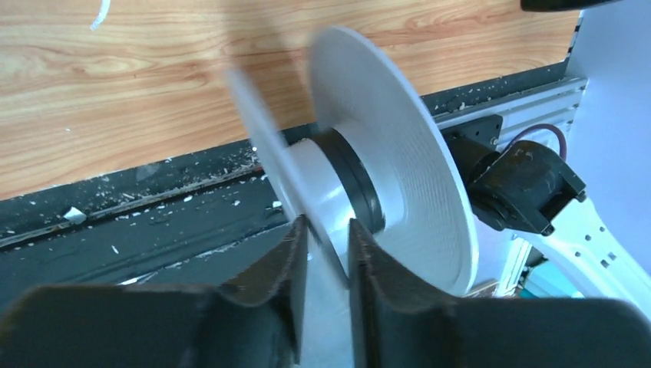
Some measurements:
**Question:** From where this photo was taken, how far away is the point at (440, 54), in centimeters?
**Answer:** 35.5 centimeters.

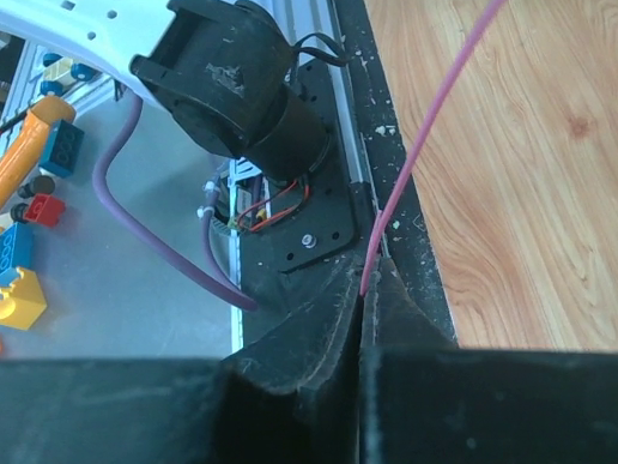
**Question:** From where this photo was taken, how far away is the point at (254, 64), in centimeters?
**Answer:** 31.7 centimeters.

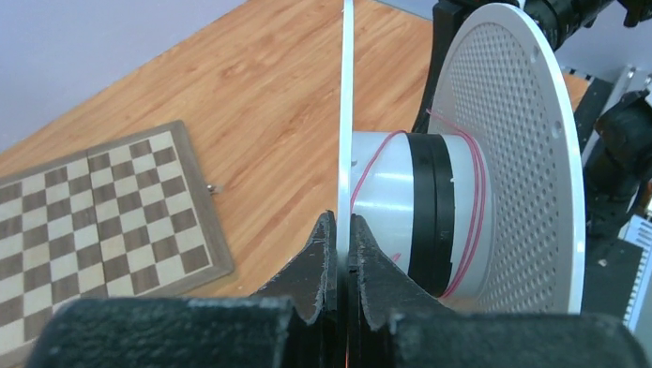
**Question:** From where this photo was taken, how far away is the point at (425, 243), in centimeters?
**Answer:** 16.3 centimeters.

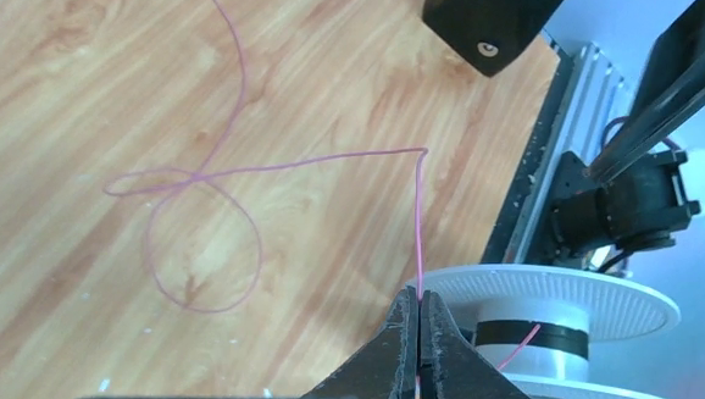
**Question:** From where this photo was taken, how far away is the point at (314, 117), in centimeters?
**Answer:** 45.4 centimeters.

